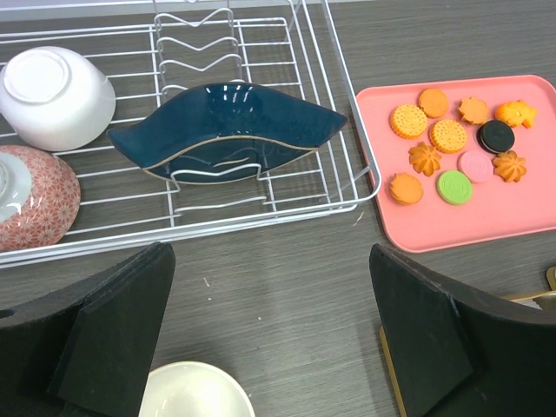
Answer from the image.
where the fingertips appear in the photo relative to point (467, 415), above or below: Above.
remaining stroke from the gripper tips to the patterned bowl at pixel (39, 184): 5.3 inches.
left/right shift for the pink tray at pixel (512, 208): Right: 11.8 inches.
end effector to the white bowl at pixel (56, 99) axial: 8.0 inches.
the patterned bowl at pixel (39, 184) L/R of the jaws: Left.
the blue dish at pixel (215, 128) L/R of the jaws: Left.
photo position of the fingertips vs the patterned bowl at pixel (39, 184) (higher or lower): Lower.
